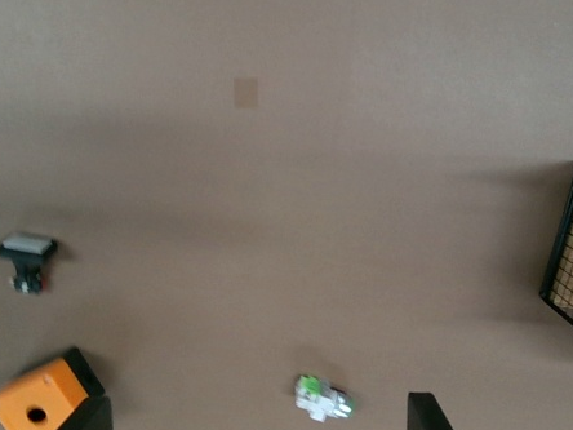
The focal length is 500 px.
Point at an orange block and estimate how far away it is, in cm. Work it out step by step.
Pixel: (34, 404)
Edge pixels: (6, 429), (75, 378)
Size in the image = √((75 − 6)² + (429 − 378)²) = 86 px
Real size ≈ 8.5 cm
Distance from the camera = focal length × real size ÷ size in the image = 500 × 8.5 ÷ 86 = 49.4 cm
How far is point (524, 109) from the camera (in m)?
0.51
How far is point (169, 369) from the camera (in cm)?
57.9
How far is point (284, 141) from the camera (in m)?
0.51
